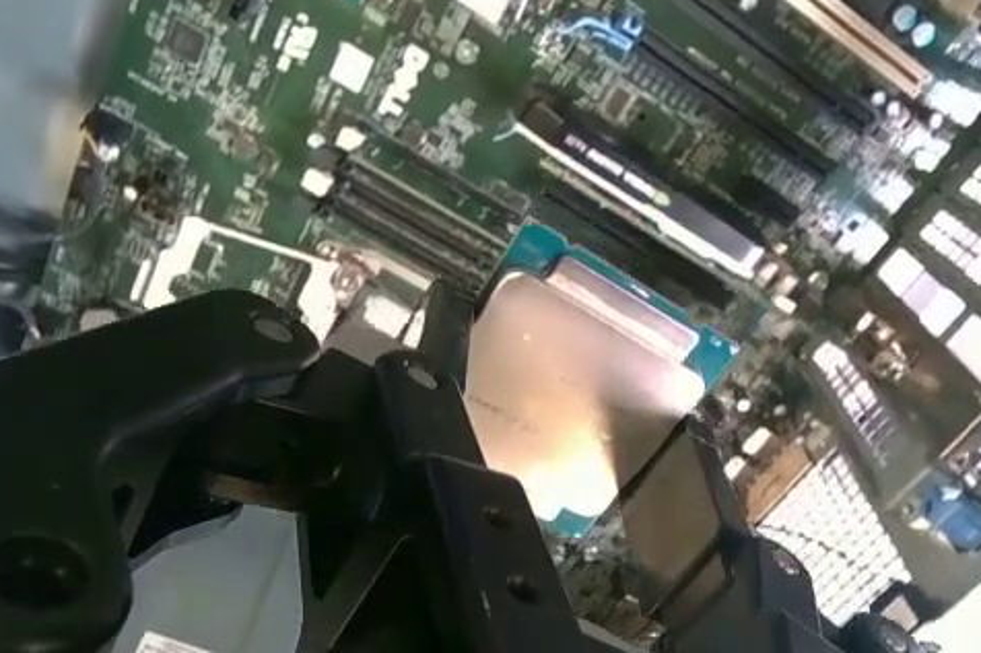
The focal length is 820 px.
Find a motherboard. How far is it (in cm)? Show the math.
Pixel: (341, 112)
Edge pixels: (89, 135), (951, 135)
Size in pixels = 951 - 89 = 862 px
Physical size ≈ 32.0 cm
Depth = focal length * physical size / size in pixels = 820 * 32.0 / 862 = 30.4 cm
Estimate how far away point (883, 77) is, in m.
0.284
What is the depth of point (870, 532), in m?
0.289
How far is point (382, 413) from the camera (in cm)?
10.7
